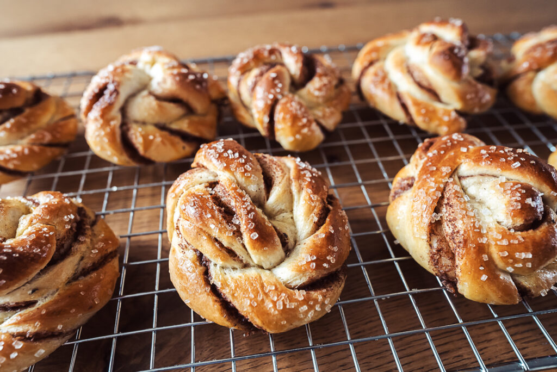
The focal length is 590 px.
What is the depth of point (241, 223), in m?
0.265
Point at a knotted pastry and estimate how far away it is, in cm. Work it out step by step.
Pixel: (255, 240)
Edge pixels: (193, 163), (322, 315)
Apparent size = sqrt((322 - 193)^2 + (315 - 163)^2) = 199 px
Physical size ≈ 9.0 cm
Distance = focal length * physical size / apparent size = 590 * 9.0 / 199 = 26.7 cm
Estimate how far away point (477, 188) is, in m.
0.288
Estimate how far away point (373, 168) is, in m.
0.359
